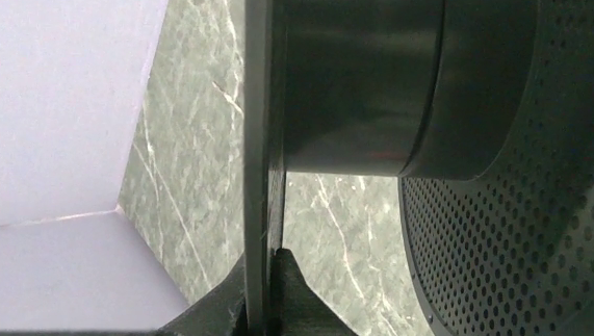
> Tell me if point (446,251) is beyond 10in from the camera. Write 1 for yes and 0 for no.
0
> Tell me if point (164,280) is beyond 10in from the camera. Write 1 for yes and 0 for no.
1
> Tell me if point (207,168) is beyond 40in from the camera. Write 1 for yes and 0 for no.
0
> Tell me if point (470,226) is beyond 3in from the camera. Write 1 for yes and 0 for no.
1
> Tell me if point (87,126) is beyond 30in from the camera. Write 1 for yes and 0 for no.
0
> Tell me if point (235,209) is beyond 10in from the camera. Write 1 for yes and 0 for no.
1
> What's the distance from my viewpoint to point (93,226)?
26.8in
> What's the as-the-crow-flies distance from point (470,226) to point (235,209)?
15.3in
